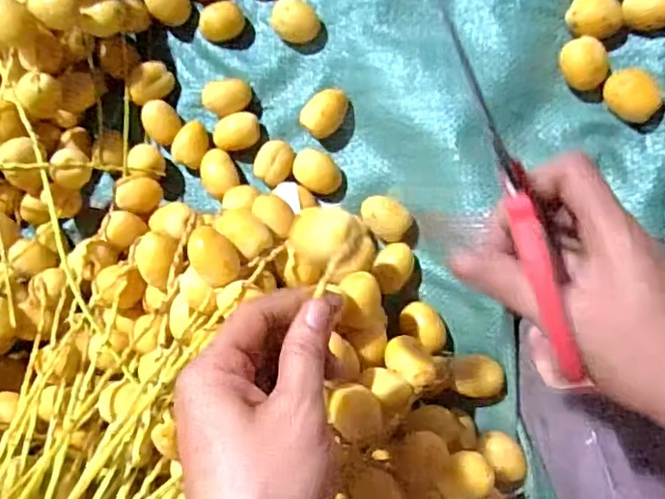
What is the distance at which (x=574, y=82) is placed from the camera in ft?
1.505

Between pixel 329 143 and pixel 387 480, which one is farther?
pixel 329 143

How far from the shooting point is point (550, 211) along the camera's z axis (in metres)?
0.281

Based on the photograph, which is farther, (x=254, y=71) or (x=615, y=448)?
(x=254, y=71)

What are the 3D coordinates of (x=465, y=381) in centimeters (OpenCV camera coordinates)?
(9.6, 9.6, 44.1)

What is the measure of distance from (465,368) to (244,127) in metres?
0.254

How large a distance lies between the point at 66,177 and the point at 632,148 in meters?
0.419

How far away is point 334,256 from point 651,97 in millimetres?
292

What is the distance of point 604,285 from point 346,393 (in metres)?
0.170

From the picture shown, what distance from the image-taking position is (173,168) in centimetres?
50.7

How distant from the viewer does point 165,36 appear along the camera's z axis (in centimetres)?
51.1

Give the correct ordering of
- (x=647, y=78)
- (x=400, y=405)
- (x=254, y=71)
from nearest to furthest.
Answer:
(x=400, y=405) < (x=647, y=78) < (x=254, y=71)

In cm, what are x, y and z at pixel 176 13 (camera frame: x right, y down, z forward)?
(-12.9, -19.4, 49.2)

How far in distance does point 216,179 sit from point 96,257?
111 millimetres

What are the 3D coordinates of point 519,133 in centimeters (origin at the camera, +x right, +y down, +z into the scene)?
(13.8, -8.6, 45.5)

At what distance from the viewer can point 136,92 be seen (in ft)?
1.603

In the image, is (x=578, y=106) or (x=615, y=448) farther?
(x=578, y=106)

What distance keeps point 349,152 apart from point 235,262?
0.163 m

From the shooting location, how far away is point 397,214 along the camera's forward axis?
0.465m

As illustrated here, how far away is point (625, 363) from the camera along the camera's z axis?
0.847ft

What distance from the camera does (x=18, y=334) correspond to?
44.9 centimetres

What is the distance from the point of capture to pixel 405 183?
1.580 feet

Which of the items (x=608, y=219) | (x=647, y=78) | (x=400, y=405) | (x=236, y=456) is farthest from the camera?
(x=647, y=78)
